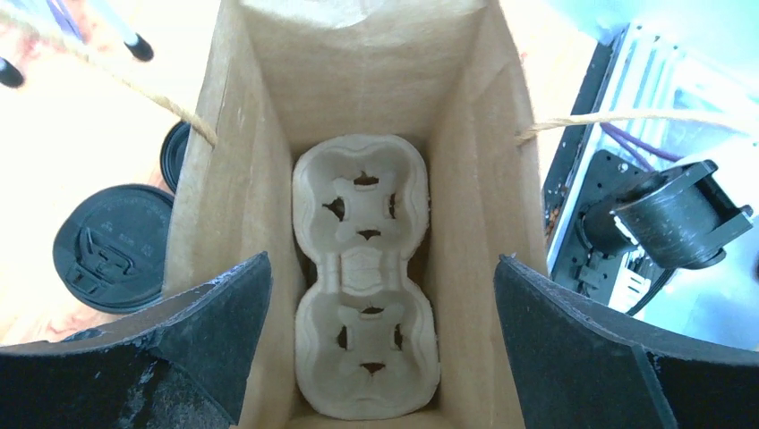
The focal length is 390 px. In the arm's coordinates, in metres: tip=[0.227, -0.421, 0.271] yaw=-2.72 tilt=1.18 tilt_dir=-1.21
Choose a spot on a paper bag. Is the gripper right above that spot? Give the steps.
Paper bag: pixel (330, 69)
Spot straight below the gripper: (359, 293)
Gap right in the image ≈ -0.026 m
Gap up in the image ≈ 0.120 m
Image right, in the arm's axes = (cos(yaw), sin(yaw)) = (cos(-2.72), sin(-2.72)) = (-0.912, -0.409)
Image up, in the arm's axes = (-sin(yaw), cos(yaw)) = (0.409, -0.912)
Move = gap right · image right + gap up · image up = -0.026 · (-0.912, -0.409) + 0.120 · (0.409, -0.912) = (0.073, -0.099) m
Target = tip + move = (0.227, -0.421) + (0.073, -0.099) = (0.300, -0.520) m
Distance to move = √(0.073² + (-0.099)²) = 0.123 m
Lined up (within 0.02 m)? 0.123 ≥ 0.02, so no
